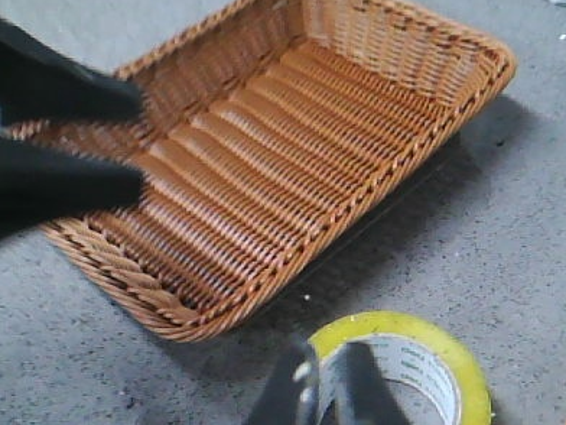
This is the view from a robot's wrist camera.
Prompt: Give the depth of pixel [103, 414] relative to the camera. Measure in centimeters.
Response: 43.6

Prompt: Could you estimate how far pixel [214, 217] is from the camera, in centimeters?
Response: 51.6

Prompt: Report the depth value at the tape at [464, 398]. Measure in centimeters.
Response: 36.5

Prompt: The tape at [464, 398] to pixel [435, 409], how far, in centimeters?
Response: 5.6

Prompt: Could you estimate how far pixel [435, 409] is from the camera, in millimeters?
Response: 417

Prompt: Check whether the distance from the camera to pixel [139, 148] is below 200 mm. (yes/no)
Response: No.

